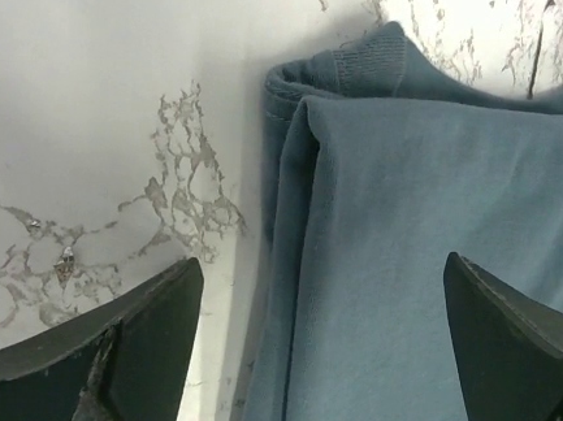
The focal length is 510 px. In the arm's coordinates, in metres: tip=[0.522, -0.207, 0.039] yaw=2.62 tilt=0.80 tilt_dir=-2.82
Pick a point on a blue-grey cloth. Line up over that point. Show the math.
Blue-grey cloth: at (398, 166)
Going straight down, the gripper lands at: (310, 265)
Offset right in the image ≈ 0.030 m
Offset up in the image ≈ 0.026 m
Image right, in the arm's axes = (cos(yaw), sin(yaw)) = (cos(2.62), sin(2.62)) = (-0.867, 0.498)
Image up, in the arm's axes = (-sin(yaw), cos(yaw)) = (-0.498, -0.867)
Move = offset right × image right + offset up × image up = 0.030 × (-0.867, 0.498) + 0.026 × (-0.498, -0.867) = (-0.039, -0.008) m
Target = tip + move = (0.522, -0.207) + (-0.039, -0.008) = (0.483, -0.215) m
Length of the move = √((-0.039)² + (-0.008)²) = 0.040 m
Lined up to begin with (within 0.02 m)? 0.040 ≥ 0.02, so no
